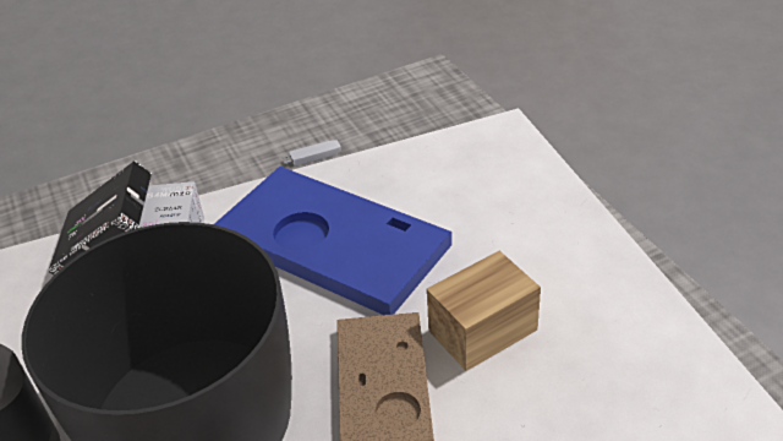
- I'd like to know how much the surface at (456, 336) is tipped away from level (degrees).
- 90°.
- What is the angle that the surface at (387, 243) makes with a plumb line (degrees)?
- 90°.
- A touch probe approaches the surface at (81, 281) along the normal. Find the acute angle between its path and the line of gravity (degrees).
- 89°.
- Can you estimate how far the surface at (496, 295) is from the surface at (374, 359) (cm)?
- 8.4 cm.
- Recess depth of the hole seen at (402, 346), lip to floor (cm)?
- 0.4 cm.
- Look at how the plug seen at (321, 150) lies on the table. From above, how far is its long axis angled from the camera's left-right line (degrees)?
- 21°.
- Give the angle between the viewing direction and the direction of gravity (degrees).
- 48°.
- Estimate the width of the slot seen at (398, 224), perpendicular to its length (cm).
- 0.8 cm.
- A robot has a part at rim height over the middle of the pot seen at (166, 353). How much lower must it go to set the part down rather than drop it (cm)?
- 9.5 cm.
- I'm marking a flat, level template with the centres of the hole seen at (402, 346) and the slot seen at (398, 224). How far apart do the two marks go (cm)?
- 11.1 cm.
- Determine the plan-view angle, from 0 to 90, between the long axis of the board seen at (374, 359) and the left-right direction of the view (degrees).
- 86°.
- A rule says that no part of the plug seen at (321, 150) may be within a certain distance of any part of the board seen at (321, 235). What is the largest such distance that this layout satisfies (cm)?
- 1.5 cm.
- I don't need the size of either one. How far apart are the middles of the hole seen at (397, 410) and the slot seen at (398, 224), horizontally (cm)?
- 16.0 cm.
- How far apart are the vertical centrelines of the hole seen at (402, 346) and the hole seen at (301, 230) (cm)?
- 13.1 cm.
